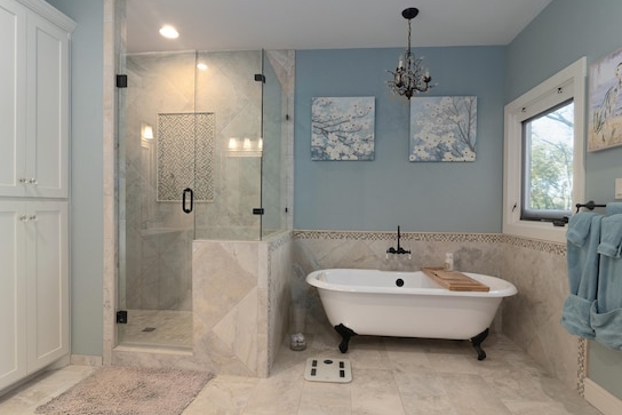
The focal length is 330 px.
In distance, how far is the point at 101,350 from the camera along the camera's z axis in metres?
2.29

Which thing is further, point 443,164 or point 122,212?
point 443,164

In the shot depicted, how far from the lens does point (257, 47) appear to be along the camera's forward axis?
3.11 metres

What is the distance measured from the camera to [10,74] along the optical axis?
189 centimetres

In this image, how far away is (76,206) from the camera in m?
2.30

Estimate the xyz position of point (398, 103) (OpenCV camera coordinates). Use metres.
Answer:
(0.81, -0.96, 3.07)

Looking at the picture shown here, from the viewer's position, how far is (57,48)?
86.4 inches

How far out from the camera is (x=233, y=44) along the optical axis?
3.07 meters

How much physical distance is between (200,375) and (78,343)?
92 centimetres

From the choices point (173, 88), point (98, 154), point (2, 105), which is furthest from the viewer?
point (173, 88)

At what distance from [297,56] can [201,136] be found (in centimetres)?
130

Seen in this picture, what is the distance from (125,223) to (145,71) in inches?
48.7

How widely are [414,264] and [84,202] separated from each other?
106 inches

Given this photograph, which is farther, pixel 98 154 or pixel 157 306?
pixel 157 306

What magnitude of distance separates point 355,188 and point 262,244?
1264 millimetres

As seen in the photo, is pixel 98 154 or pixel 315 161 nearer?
pixel 98 154

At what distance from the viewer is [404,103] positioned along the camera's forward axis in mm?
3065

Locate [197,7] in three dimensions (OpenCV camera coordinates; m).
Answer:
(-0.84, -1.48, 2.49)

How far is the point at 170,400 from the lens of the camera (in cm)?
187

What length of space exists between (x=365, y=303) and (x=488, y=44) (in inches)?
99.7

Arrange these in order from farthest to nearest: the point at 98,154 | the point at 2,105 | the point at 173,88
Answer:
the point at 173,88, the point at 98,154, the point at 2,105

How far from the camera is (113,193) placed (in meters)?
2.29

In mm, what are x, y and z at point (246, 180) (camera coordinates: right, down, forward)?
(-467, -198, 2415)
